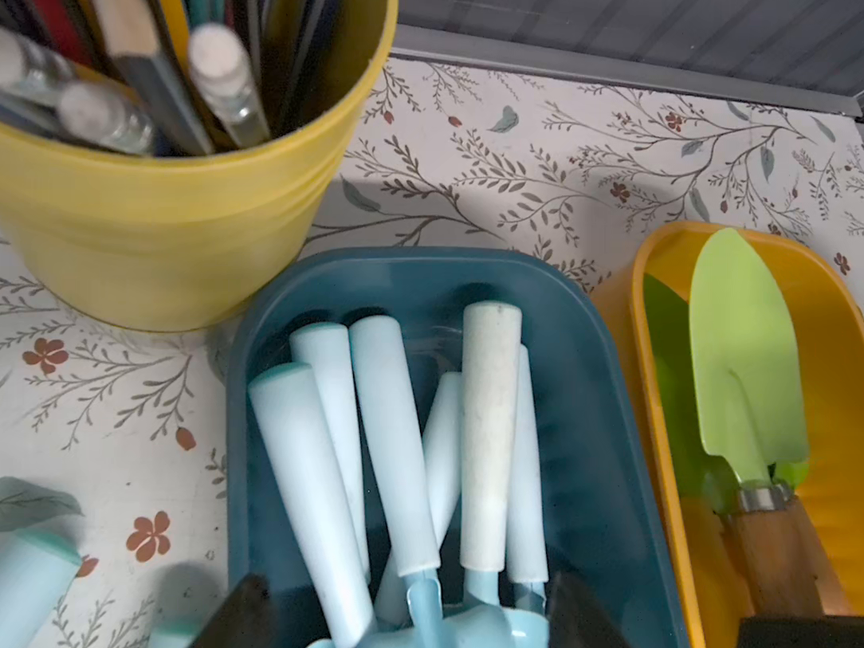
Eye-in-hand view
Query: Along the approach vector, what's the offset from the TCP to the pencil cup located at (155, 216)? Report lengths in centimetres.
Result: Roughly 4.3 centimetres
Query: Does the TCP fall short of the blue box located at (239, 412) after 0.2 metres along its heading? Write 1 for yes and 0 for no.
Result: 0
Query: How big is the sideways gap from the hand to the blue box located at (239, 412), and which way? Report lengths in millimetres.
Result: Left 54 millimetres
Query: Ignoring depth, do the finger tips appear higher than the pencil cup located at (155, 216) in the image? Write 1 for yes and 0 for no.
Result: 0
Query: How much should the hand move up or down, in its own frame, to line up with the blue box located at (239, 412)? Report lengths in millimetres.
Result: Down 22 millimetres
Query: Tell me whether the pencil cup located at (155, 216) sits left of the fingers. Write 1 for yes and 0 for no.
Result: 1
